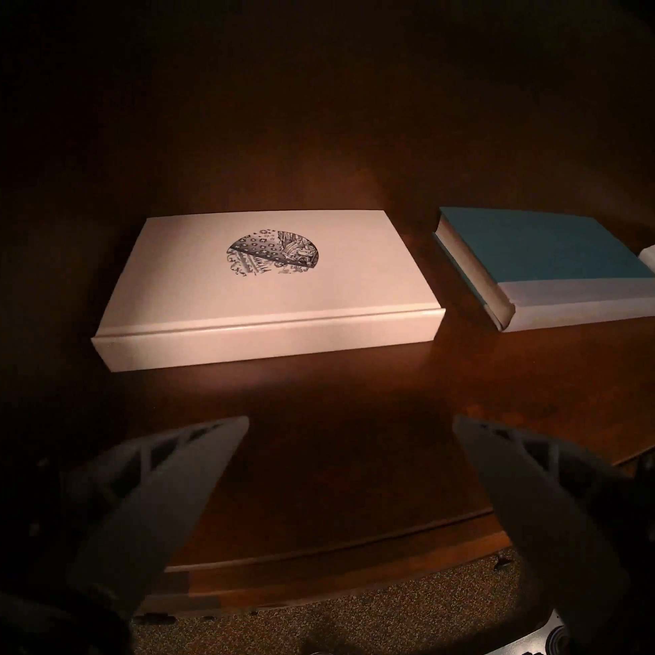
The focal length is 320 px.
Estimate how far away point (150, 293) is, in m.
0.215
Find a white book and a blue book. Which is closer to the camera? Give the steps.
White book: at (220, 287), depth ≈ 22.7 cm
Blue book: at (538, 268), depth ≈ 28.8 cm
Depths: 22.7 < 28.8
Closer: white book
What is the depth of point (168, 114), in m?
0.231
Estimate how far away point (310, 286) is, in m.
0.237
